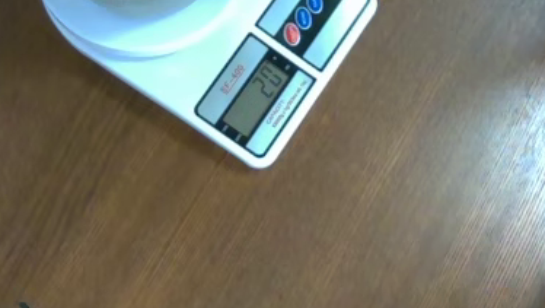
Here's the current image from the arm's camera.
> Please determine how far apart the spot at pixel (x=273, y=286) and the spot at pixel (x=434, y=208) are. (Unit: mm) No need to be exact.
~124 millimetres
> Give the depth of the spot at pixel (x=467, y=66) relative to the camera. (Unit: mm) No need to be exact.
~349 millimetres
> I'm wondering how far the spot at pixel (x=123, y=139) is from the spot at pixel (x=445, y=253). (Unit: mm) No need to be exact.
~234 millimetres
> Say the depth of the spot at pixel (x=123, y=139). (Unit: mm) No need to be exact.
~328 millimetres
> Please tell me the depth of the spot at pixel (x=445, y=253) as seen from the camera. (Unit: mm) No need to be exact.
~320 millimetres
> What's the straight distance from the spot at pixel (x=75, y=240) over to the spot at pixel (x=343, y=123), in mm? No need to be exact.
~199 millimetres
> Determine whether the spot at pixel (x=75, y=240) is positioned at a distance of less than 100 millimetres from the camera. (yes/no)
no
